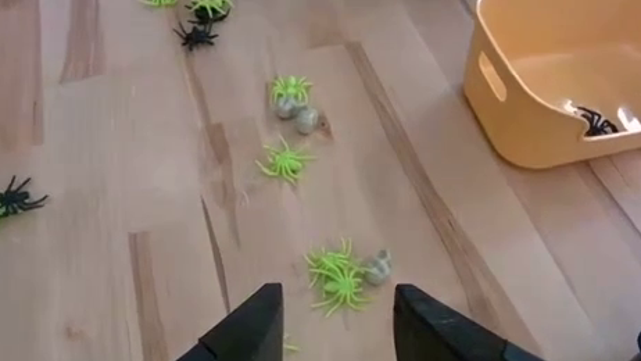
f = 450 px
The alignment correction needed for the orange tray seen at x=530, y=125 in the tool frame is 10.6 centimetres right and 2.5 centimetres up.
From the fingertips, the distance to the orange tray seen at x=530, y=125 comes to 17.8 centimetres.
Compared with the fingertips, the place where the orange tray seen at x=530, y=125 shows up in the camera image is higher.
